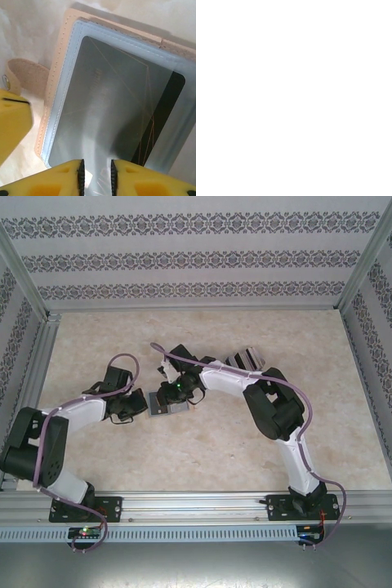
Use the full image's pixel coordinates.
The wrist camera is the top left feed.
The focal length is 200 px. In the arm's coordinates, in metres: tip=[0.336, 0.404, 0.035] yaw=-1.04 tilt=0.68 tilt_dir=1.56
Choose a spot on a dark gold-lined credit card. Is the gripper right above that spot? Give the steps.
Dark gold-lined credit card: pixel (164, 97)
Where the gripper would land: (112, 158)
Offset right in the image ≈ 0.025 m
Offset up in the image ≈ 0.034 m
Image right, in the arm's axes = (cos(yaw), sin(yaw)) = (cos(-1.04), sin(-1.04)) = (0.506, -0.862)
Image up, in the arm's axes = (-sin(yaw), cos(yaw)) = (0.862, 0.506)
Move = offset right × image right + offset up × image up = 0.025 × (0.506, -0.862) + 0.034 × (0.862, 0.506) = (0.042, -0.004) m
Goal = tip + move = (0.336, 0.404) + (0.042, -0.004) = (0.378, 0.400) m
Distance to move = √(0.042² + (-0.004)²) = 0.042 m
Lined up (within 0.02 m)? 0.042 ≥ 0.02, so no
